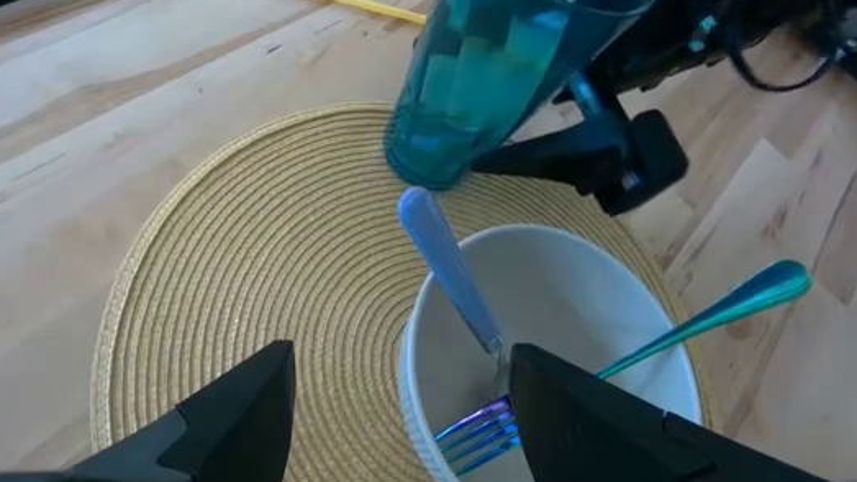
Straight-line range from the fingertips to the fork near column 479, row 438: 0.22 meters.
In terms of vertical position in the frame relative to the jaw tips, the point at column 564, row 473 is further down.
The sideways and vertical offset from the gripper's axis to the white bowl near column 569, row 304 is 0.11 meters to the right and 0.07 meters down.
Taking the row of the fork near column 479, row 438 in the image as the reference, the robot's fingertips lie above it.
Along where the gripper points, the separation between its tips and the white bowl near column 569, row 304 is 0.20 meters.
